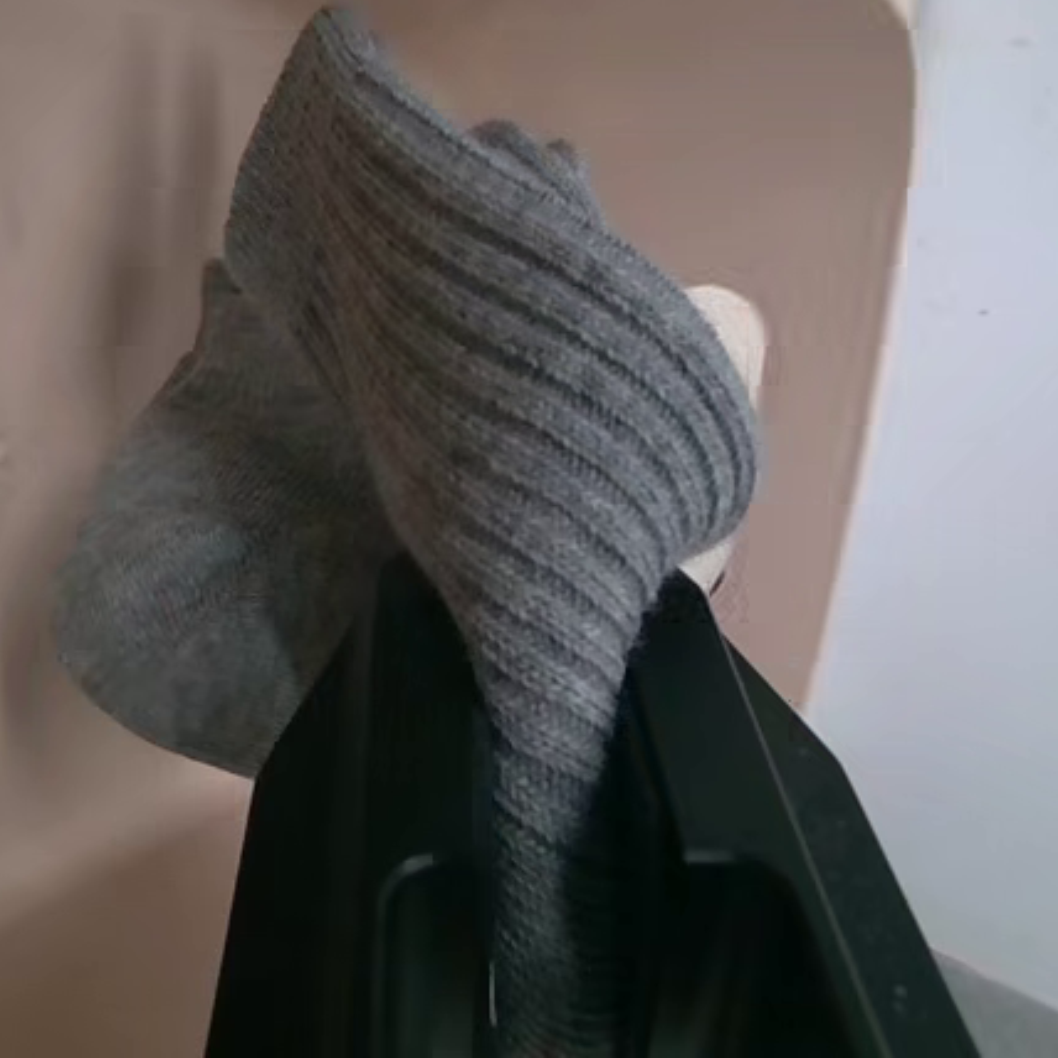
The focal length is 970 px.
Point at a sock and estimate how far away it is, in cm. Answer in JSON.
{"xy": [545, 404], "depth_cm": 6.5}
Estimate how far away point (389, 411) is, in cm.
7.3
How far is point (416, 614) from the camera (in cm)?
6.9
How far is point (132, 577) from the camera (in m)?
0.106
